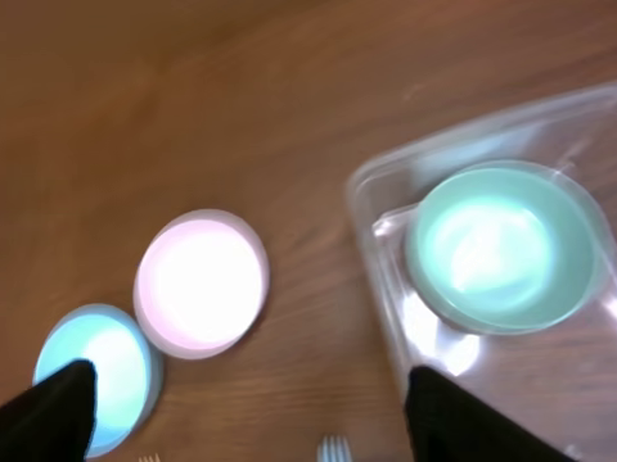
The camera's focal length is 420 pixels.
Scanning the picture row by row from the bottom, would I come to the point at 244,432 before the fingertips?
yes

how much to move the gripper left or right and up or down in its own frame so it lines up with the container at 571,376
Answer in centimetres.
23.1 cm right, 15.5 cm down

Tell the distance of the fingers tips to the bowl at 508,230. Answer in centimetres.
28.8 cm

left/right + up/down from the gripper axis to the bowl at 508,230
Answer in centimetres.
18.9 cm right, 6.3 cm down

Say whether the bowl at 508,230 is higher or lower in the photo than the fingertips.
higher

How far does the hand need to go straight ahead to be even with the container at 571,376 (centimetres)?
15.4 cm

